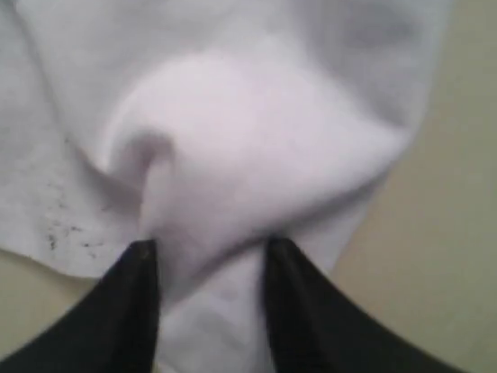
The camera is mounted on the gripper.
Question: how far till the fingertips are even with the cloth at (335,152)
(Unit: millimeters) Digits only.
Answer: 6

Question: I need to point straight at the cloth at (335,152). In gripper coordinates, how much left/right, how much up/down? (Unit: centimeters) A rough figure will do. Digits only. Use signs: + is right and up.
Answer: (3, 3)

